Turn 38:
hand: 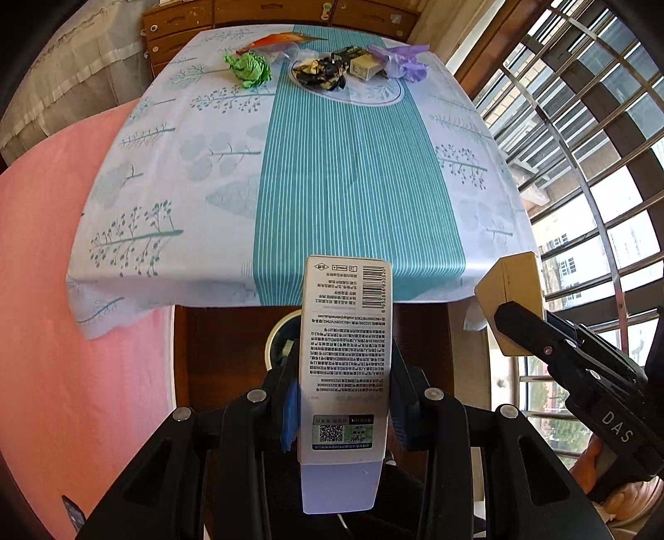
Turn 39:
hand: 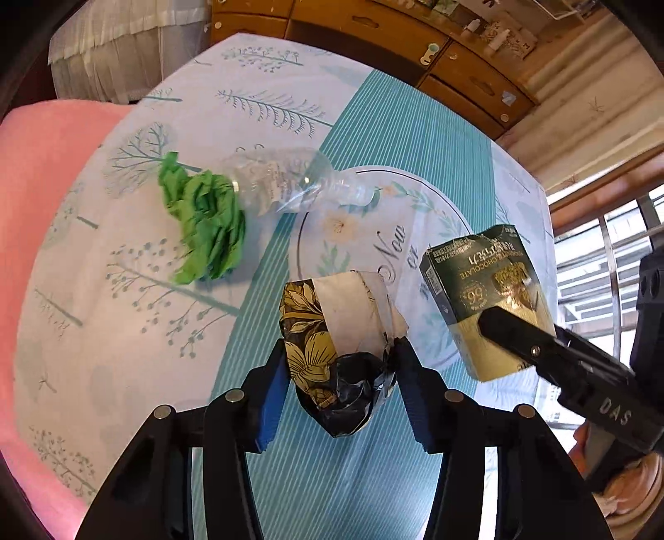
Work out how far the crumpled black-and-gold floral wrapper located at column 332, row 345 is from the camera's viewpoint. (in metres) around 0.084 meters
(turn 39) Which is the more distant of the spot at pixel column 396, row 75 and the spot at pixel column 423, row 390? the spot at pixel column 396, row 75
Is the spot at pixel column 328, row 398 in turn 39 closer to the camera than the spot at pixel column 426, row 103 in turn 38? yes
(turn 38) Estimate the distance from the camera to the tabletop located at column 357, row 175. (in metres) around 0.274 meters
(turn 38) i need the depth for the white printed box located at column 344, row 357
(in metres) around 0.094 meters
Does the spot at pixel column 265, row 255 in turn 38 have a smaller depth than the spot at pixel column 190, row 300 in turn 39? no
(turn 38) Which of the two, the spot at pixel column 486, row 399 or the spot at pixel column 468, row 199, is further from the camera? the spot at pixel column 486, row 399
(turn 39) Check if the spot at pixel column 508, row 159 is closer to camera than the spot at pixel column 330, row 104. no
